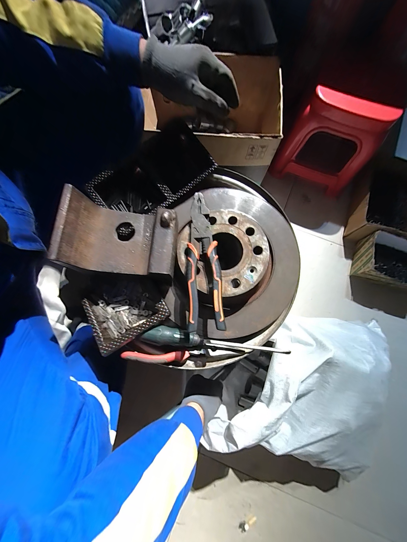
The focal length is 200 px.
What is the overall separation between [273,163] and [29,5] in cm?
64.2

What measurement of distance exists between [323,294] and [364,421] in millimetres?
344

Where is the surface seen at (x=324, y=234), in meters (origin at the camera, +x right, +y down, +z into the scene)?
(0.416, -0.125, 0.692)

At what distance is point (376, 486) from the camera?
592mm

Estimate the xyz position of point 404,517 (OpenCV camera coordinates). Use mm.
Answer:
(563, 691, 563)

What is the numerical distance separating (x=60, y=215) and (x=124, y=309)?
0.169 meters

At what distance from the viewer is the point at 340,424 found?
1.383ft

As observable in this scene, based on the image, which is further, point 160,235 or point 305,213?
point 305,213

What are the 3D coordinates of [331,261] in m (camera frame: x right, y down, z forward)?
(0.432, -0.034, 0.678)

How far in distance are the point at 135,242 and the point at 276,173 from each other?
0.609 m

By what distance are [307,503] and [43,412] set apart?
2.498 feet

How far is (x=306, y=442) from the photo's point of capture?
0.437 meters

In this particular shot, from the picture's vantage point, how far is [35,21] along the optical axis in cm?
23.2

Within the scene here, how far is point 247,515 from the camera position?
563 millimetres

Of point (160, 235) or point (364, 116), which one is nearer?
point (160, 235)

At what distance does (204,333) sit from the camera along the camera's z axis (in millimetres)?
332

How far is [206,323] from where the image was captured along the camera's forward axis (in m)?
0.336

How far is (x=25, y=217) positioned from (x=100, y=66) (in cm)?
22.1

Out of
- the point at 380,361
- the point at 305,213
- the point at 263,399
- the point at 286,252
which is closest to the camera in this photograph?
the point at 286,252

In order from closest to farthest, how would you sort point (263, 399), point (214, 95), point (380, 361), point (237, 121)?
point (214, 95) < point (263, 399) < point (380, 361) < point (237, 121)

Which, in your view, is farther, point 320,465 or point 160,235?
point 320,465

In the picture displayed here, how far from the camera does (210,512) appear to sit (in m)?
0.565

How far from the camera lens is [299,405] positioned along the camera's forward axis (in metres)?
0.462
